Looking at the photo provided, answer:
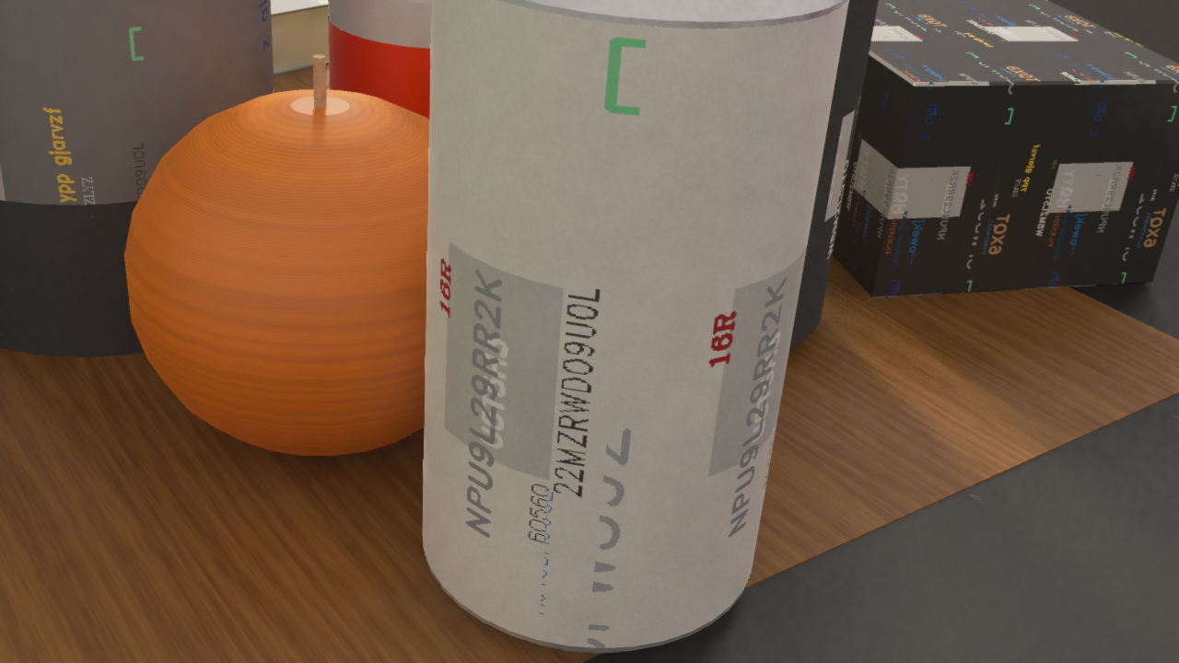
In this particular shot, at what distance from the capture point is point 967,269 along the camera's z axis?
14.93 inches

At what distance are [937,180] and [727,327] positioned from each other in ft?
0.581

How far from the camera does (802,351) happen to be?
34.5cm

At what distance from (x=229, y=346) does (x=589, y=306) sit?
83 millimetres

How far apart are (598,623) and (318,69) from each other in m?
0.121

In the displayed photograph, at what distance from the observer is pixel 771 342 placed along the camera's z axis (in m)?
0.217

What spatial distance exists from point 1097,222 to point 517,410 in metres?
0.239

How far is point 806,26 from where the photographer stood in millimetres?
188

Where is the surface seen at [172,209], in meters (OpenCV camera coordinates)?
(-0.080, -0.023, 0.250)

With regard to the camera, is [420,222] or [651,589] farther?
[420,222]

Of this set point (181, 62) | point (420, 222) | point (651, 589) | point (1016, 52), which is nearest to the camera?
point (651, 589)

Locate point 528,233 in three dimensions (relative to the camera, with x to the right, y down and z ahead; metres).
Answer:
(-0.009, -0.015, 0.197)

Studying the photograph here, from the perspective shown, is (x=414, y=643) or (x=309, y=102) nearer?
(x=414, y=643)

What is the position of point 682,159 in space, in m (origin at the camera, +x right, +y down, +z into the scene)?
(0.014, -0.025, 0.188)

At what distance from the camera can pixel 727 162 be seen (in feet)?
0.626

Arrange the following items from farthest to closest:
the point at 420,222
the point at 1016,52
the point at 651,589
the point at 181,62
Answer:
the point at 1016,52, the point at 181,62, the point at 420,222, the point at 651,589

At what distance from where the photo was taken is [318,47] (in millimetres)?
523

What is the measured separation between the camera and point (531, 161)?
19.2 centimetres

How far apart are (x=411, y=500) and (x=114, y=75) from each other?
114 millimetres

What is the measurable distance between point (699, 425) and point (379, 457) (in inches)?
3.89

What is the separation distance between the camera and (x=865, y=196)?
0.376 metres

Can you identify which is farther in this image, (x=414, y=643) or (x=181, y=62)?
(x=181, y=62)

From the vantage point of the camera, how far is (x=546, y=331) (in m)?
0.203
